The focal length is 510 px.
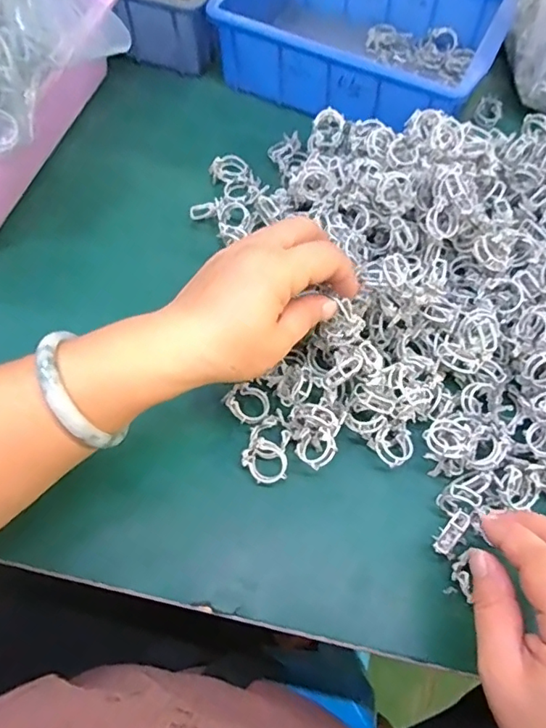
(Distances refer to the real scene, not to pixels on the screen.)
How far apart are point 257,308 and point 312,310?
0.046m

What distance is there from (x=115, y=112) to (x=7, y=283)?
209 mm

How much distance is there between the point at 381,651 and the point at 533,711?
0.315 ft

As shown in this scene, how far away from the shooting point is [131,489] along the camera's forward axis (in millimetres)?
344

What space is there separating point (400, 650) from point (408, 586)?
0.116 feet

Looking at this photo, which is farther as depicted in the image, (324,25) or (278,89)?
(324,25)

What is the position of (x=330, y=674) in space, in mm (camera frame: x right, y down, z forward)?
(70, 376, 603)

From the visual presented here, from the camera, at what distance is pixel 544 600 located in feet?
0.702

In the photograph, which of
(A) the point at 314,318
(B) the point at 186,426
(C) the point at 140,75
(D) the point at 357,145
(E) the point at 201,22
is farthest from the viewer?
(C) the point at 140,75

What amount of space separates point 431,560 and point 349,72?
40.0 cm

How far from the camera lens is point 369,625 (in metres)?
0.296

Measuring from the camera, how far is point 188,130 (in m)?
0.504

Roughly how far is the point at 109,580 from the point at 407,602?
180 millimetres

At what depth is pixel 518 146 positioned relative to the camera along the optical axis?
39.5 centimetres

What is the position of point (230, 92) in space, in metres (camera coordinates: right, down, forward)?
(-0.040, -0.268, 0.524)

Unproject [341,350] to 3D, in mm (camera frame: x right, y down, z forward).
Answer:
(46, -8, 334)

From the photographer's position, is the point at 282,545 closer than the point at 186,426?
Yes

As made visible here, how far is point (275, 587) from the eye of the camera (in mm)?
305

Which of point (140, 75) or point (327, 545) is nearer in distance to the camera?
point (327, 545)

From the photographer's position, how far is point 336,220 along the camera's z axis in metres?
0.386

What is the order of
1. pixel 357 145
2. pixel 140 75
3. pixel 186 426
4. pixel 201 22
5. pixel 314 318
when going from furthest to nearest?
pixel 140 75 → pixel 201 22 → pixel 357 145 → pixel 186 426 → pixel 314 318

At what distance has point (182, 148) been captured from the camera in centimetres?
49.1

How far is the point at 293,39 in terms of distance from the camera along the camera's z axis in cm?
45.4
